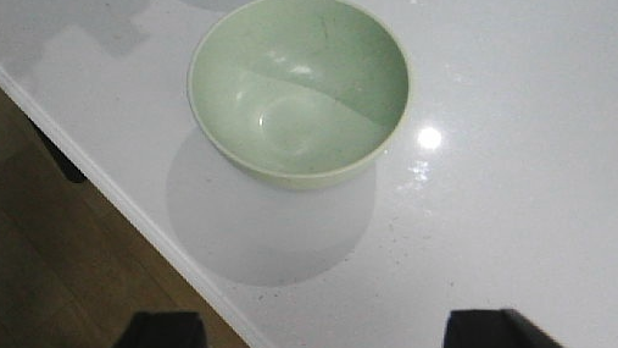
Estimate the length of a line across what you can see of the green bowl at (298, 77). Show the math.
Real size ~ 12.4 cm
Edges: (212, 29), (384, 143)
Apparent size = sqrt((384 - 212)**2 + (143 - 29)**2) = 206 px
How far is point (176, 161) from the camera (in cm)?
39.7
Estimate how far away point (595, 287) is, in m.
0.369
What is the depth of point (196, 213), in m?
0.382
